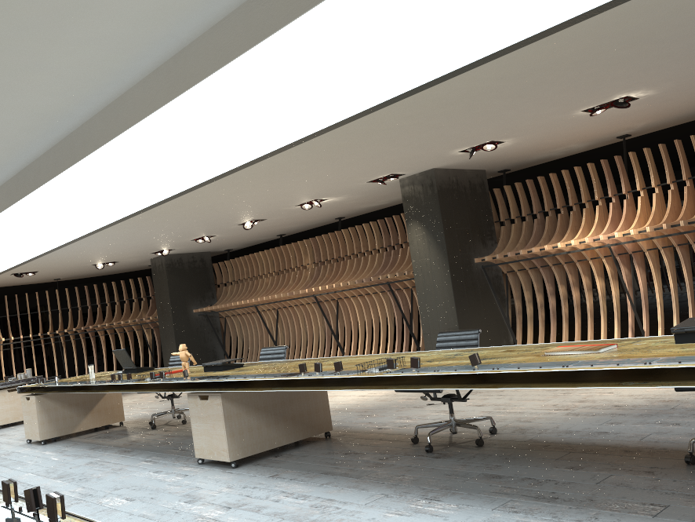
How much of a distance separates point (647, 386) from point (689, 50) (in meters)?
3.55

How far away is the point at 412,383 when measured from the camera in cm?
429

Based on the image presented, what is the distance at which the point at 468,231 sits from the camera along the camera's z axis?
928 centimetres

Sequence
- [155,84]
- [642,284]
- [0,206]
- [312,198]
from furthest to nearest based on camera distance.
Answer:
[312,198]
[642,284]
[0,206]
[155,84]

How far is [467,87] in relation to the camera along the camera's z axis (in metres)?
5.55

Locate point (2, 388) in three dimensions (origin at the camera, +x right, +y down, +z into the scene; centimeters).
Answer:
(-591, 219, 1202)

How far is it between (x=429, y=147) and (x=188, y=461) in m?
4.08

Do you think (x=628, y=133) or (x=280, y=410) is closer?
(x=280, y=410)

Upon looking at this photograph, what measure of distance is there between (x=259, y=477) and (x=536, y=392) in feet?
10.9

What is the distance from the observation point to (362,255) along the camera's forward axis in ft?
40.0

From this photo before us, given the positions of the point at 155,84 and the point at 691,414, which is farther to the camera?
the point at 691,414

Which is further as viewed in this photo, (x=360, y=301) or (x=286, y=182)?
(x=360, y=301)

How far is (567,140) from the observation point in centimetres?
846

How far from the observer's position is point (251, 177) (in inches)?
311

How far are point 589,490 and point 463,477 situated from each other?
89cm

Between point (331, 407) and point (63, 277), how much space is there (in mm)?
10317

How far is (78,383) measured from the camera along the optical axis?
26.7ft

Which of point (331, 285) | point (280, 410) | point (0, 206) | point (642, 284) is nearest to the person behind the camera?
point (280, 410)

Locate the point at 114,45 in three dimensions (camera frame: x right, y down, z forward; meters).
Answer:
(-1.25, -1.16, 3.75)

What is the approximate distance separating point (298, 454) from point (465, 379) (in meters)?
2.35

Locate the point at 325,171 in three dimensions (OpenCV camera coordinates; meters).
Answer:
(-0.26, -1.05, 8.16)

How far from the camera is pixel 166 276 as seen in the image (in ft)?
47.7

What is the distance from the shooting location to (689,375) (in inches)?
122
